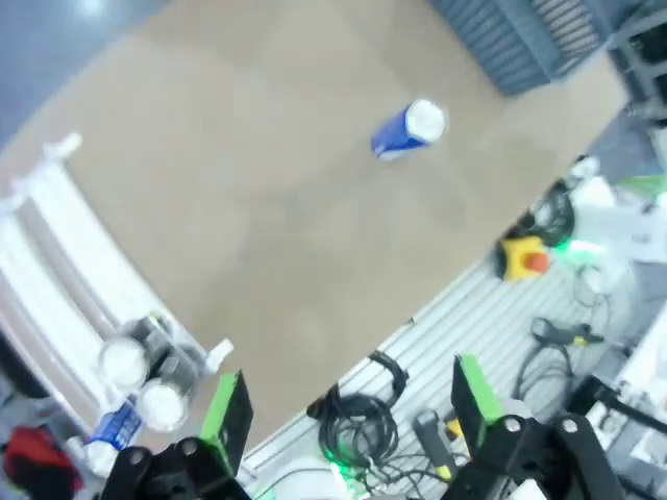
Find the depth of point (631, 218).
Options: 4912 millimeters | 566 millimeters | 1163 millimeters | 2390 millimeters
566 millimeters
Compare the depth of the blue Pocari Sweat can at (409, 129) and point (365, 21). Which is farther?
Options: the blue Pocari Sweat can at (409, 129) | point (365, 21)
point (365, 21)
How far is the dark grey perforated basket at (521, 42) from the blue Pocari Sweat can at (409, 129)?
Options: 228 millimeters | 143 millimeters | 363 millimeters
228 millimeters
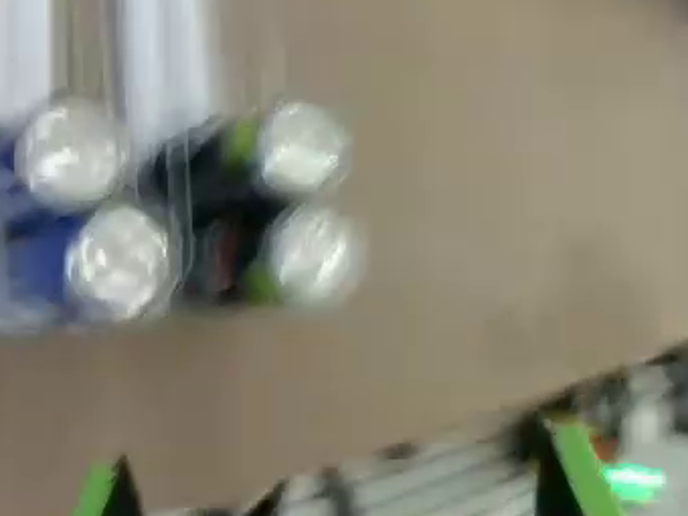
Find the depth of the blue cans at (96, 217).
Options: 302 millimeters | 31 millimeters | 66 millimeters | 141 millimeters
302 millimeters
Compare the depth of the dark cans at (304, 148) and point (268, 13). Which is farther?
Options: point (268, 13) | the dark cans at (304, 148)
point (268, 13)
How far is the dark cans at (304, 148) from point (116, 288)?
Options: 82 millimeters | 124 millimeters | 54 millimeters
124 millimeters
